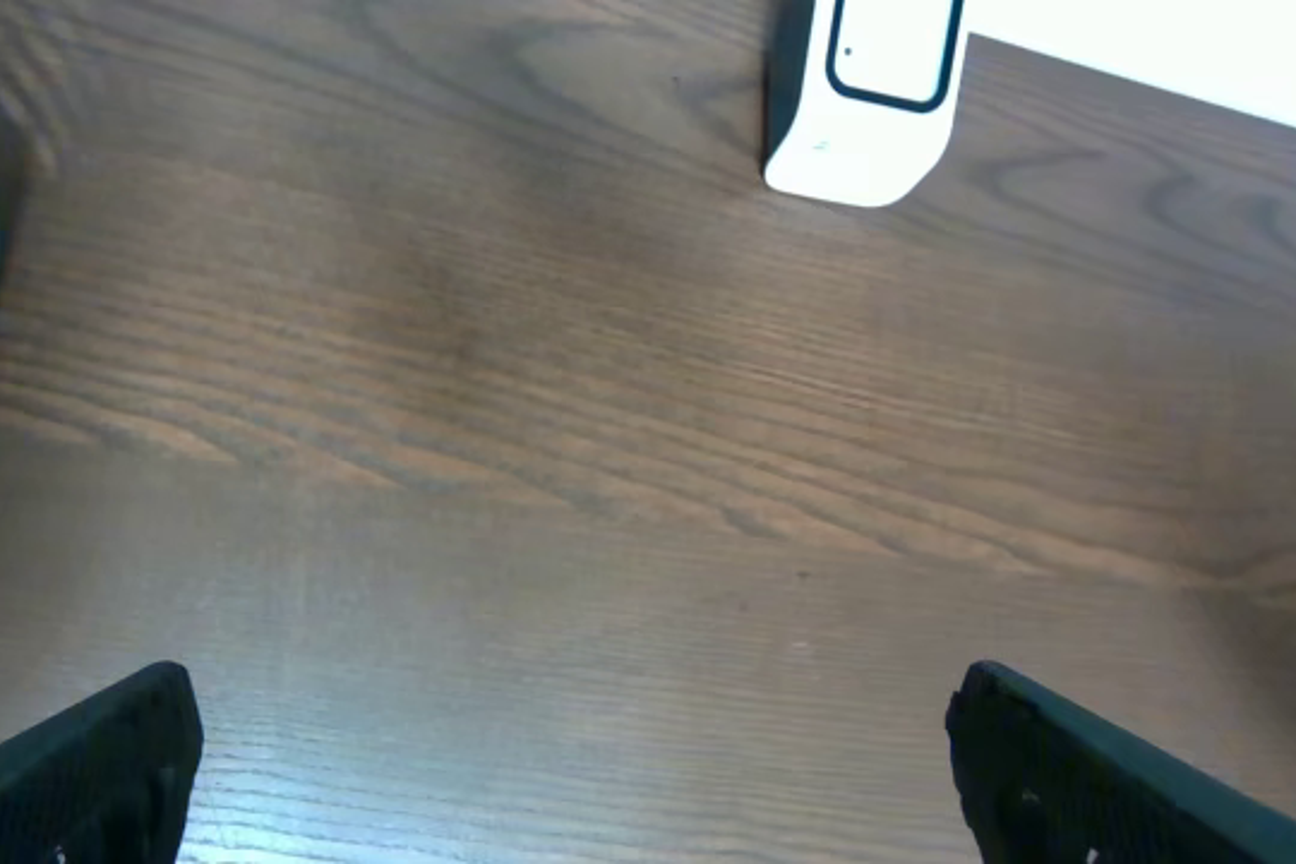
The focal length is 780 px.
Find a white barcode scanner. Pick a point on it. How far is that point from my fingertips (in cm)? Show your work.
Where the fingertips would meet: pixel (560, 709), depth: about 9.5 cm
White barcode scanner: pixel (867, 51), depth: about 40.0 cm
Forward = object depth - fingertip depth = 40.0 - 9.5 = 30.5 cm
Right of the fingertips: about 15.6 cm
Down from the fingertips: about -23.1 cm
Total distance = sqrt(forward^2 + right^2 + down^2) = sqrt(30.5^2 + 15.6^2 + (-23.1)^2) = 41.3 cm
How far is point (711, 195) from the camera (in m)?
0.446
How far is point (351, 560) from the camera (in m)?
0.365
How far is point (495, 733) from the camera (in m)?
0.365
